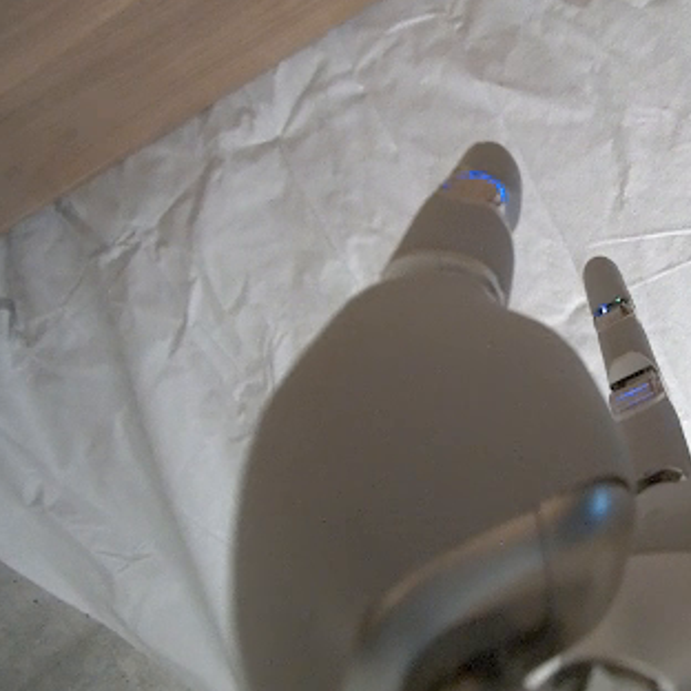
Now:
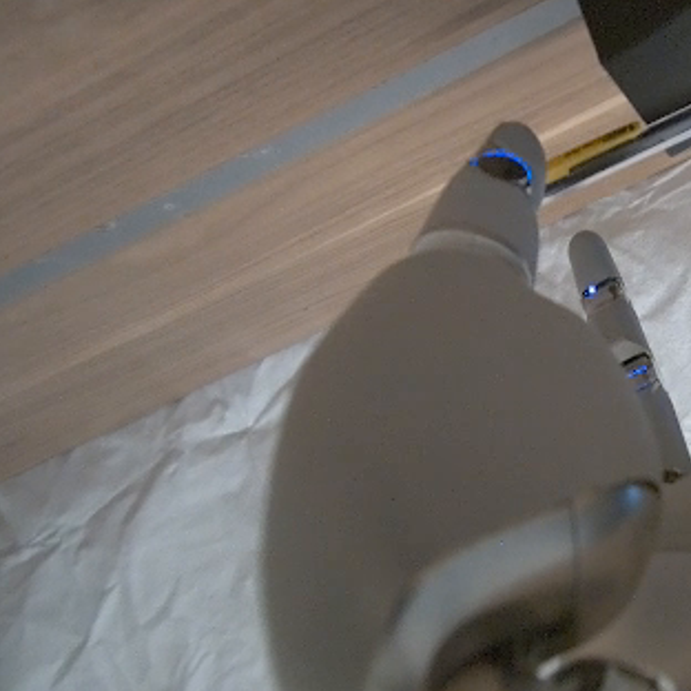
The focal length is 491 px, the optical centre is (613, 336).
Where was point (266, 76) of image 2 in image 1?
out of view
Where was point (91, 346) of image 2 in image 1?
out of view
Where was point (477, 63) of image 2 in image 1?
out of view
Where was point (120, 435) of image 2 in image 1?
[164, 144]
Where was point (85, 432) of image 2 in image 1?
[132, 136]
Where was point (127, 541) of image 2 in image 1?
[196, 241]
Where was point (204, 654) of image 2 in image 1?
[283, 334]
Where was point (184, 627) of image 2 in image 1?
[262, 313]
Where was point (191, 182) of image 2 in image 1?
out of view
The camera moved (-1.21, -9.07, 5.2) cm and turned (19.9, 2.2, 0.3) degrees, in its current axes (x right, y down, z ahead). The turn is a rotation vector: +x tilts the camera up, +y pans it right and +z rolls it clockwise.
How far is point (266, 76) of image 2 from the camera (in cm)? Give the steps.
Match in image 1: out of view, so can't triangulate
Depth by eye ≈ 17.2 cm
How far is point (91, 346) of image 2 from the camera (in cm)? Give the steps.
Match in image 1: out of view, so can't triangulate
Depth by eye ≈ 31.2 cm
